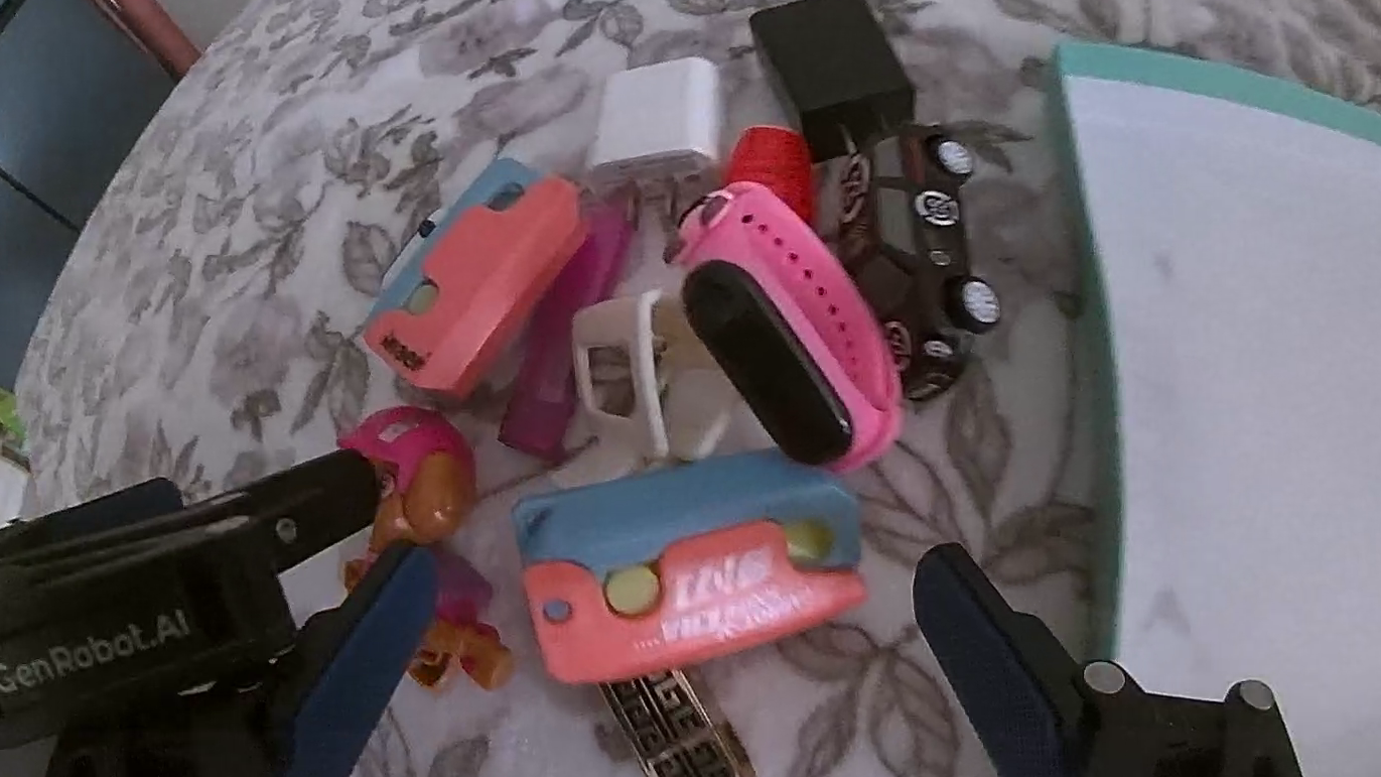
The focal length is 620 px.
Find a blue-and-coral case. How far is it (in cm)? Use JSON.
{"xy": [688, 565], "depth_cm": 11.1}
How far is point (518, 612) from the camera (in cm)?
15.5
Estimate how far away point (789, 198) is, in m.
0.161
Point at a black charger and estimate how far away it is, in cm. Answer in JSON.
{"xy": [830, 66], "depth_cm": 16.6}
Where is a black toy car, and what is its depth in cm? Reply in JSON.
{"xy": [937, 254], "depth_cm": 12.8}
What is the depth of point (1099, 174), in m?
0.151
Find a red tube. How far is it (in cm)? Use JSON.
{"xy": [776, 161], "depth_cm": 16.5}
